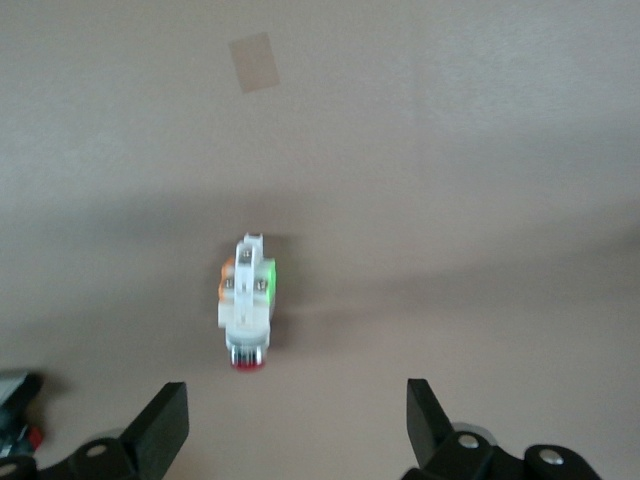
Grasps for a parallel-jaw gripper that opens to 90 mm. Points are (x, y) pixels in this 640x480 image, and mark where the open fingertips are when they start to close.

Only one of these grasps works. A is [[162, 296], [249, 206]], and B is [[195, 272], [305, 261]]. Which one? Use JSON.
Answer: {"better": "B", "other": "slips"}

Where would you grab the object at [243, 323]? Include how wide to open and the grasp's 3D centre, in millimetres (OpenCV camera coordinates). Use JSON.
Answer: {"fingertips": [[211, 294], [290, 298]], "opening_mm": 51, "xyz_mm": [-47, 34, 252]}

